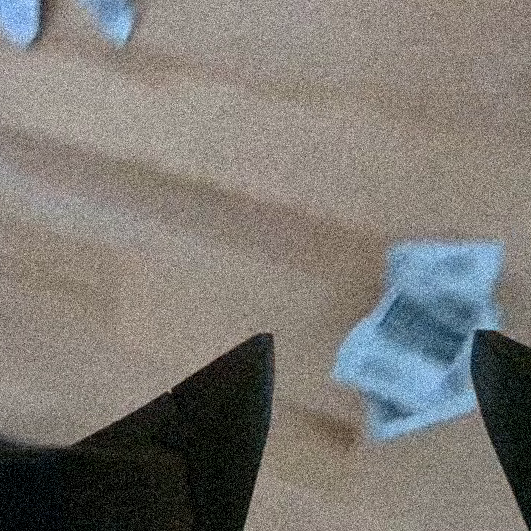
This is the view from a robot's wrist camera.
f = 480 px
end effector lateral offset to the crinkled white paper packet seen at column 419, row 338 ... right 3 centimetres
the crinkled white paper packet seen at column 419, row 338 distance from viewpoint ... 20 centimetres
